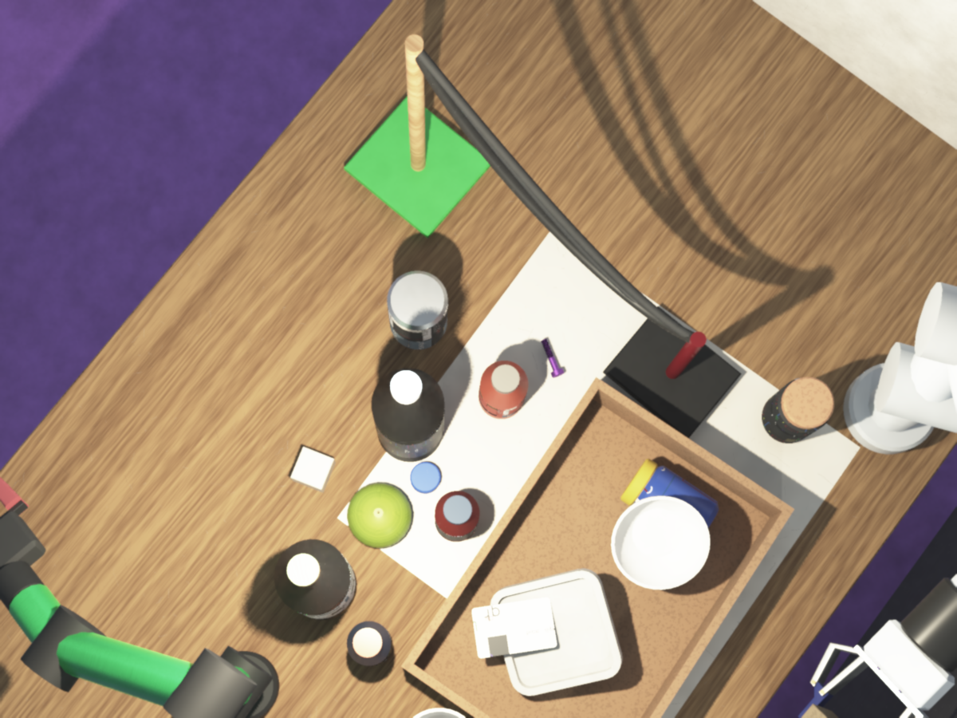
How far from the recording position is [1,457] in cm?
289.7

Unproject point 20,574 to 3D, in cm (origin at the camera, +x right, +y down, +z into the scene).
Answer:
(-45.7, 21.5, 173.4)

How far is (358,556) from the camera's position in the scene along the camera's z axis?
6.402 feet

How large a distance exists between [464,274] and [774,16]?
19.25 inches

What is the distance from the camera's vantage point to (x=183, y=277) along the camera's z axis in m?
2.00

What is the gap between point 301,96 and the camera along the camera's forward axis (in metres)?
3.02

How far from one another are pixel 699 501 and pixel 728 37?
566 millimetres

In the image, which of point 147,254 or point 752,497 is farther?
point 147,254

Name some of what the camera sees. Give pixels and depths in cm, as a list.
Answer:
- can [417, 309]: 187.9 cm

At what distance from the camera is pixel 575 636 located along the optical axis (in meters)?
1.89

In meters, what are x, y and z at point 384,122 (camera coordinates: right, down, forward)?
(-0.109, -0.276, 2.027)

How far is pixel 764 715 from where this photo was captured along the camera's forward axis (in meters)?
2.85

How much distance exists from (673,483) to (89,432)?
2.166ft

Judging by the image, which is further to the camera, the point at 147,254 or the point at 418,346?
the point at 147,254

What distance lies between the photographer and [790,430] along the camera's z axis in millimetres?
1899

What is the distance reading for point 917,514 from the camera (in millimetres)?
2917

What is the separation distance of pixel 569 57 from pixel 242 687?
2.927 feet

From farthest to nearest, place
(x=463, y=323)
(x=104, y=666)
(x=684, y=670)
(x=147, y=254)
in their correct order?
(x=147, y=254)
(x=463, y=323)
(x=684, y=670)
(x=104, y=666)
